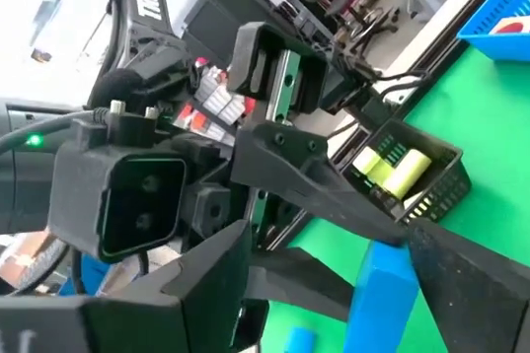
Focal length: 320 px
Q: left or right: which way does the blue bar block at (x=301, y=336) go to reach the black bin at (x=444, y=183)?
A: Right
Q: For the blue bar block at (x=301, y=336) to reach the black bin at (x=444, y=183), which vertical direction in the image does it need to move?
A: Up
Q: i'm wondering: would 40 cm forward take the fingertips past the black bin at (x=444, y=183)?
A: Yes
